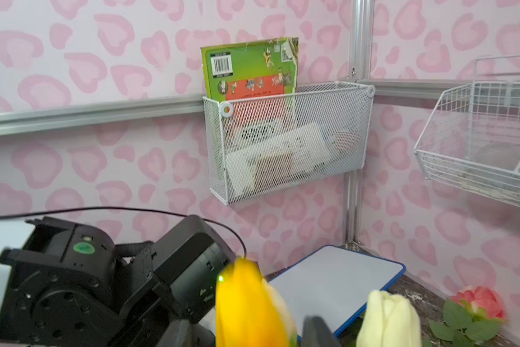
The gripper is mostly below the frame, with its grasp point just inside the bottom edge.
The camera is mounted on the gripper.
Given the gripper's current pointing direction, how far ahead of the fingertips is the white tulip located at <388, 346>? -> 4.4 cm
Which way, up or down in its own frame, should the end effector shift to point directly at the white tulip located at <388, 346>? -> down
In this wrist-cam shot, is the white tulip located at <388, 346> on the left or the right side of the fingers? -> right
